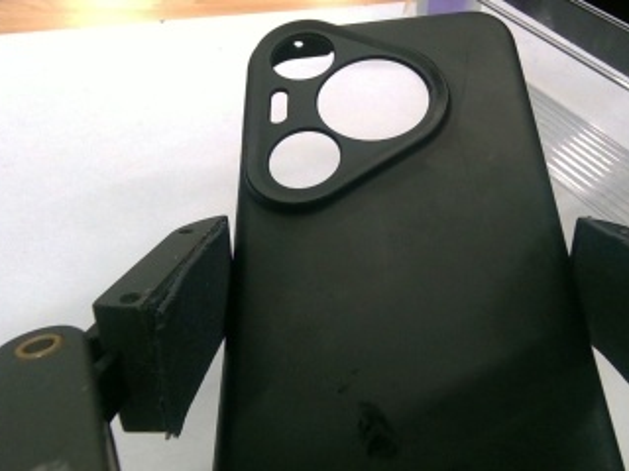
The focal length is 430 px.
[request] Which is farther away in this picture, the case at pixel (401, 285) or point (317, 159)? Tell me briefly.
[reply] Point (317, 159) is further.
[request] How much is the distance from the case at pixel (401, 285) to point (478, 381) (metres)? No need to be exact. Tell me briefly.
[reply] Looks like 0.02 meters.
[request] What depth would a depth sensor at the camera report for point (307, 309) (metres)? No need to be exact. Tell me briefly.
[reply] Depth: 0.09 meters.
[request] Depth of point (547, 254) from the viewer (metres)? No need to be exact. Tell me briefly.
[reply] 0.09 meters or so.
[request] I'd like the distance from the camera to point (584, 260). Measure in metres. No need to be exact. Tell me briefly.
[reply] Looks like 0.08 meters.
